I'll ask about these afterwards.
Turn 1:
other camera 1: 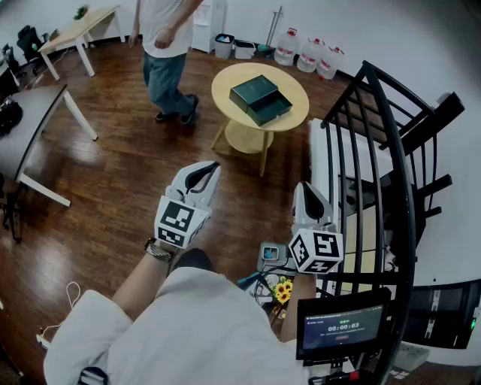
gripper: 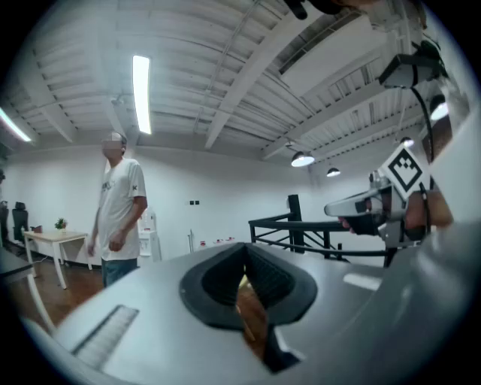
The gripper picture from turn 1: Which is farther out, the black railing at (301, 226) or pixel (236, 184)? pixel (236, 184)
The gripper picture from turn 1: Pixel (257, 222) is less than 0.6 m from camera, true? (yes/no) no
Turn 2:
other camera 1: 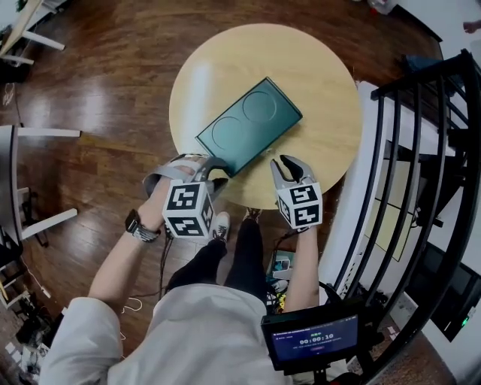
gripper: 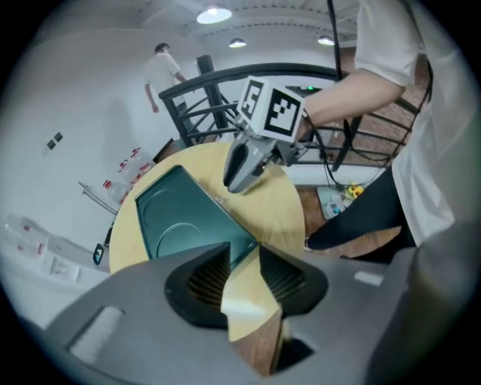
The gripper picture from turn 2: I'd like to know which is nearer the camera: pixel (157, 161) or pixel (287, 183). pixel (287, 183)
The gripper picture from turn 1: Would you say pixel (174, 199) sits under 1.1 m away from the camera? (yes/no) no
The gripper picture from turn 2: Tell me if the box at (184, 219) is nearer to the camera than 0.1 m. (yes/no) no
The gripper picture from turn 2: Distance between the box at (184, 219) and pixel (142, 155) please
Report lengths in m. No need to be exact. 1.9 m
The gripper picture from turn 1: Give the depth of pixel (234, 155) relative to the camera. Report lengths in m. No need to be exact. 2.9 m
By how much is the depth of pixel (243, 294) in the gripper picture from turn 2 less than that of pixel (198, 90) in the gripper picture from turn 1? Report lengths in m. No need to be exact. 1.2 m
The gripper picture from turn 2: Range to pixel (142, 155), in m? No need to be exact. 1.3 m
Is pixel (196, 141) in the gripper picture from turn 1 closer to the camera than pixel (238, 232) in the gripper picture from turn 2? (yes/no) no
